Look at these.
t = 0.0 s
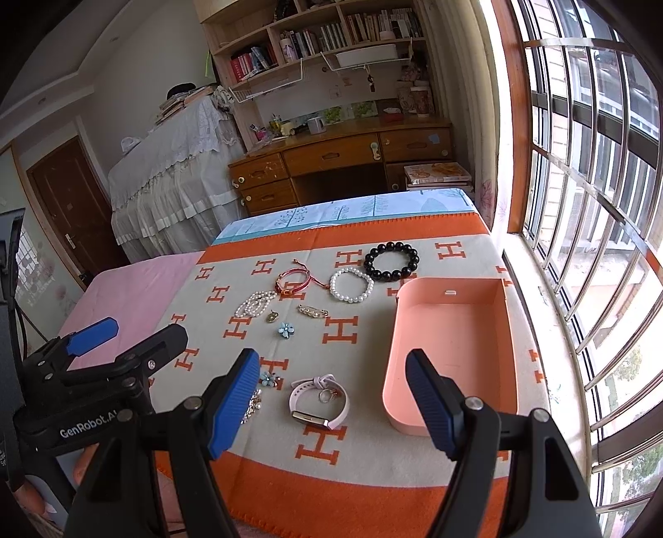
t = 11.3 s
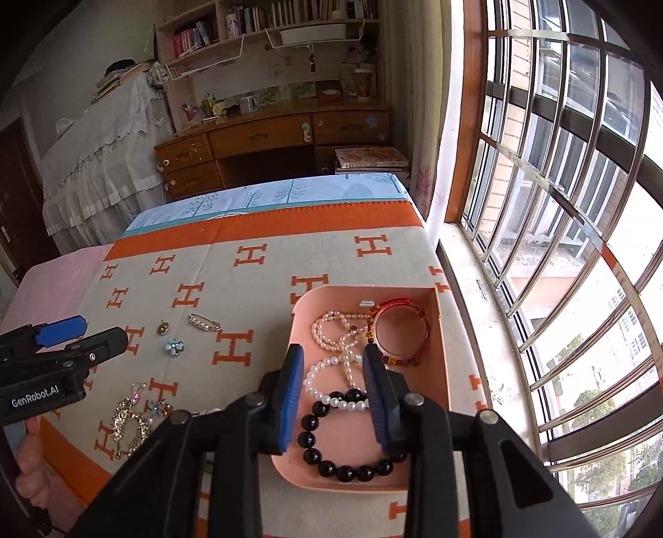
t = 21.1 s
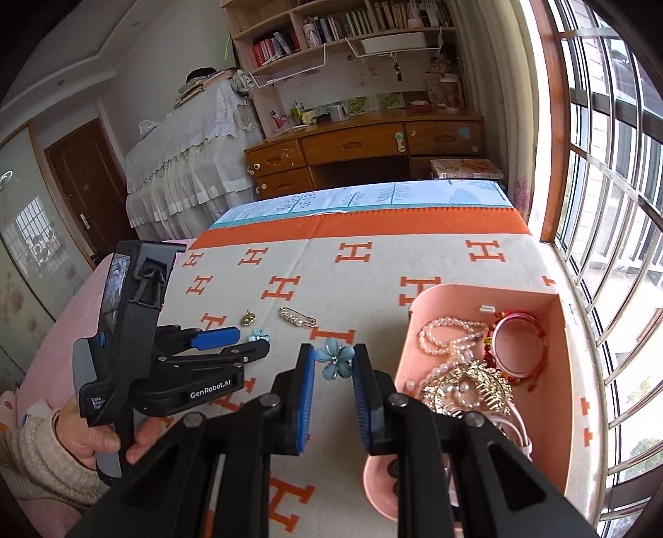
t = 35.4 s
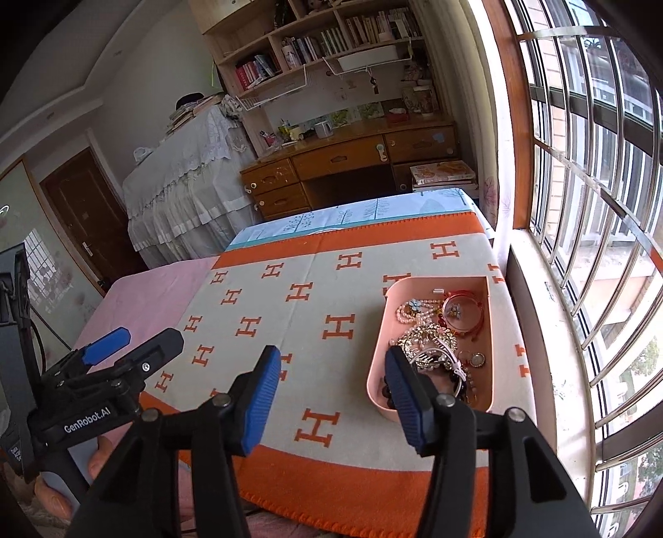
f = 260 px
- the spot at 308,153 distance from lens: 116 centimeters
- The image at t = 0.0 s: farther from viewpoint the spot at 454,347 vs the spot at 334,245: The spot at 334,245
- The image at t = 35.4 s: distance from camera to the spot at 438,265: 38 centimeters
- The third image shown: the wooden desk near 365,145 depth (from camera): 99 centimeters
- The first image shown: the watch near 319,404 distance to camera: 26 centimeters
